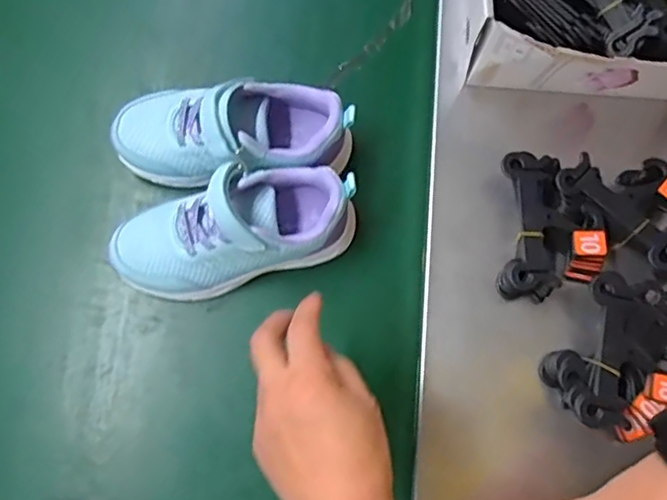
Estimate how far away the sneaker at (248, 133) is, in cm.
46.4
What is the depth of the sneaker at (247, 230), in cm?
44.3
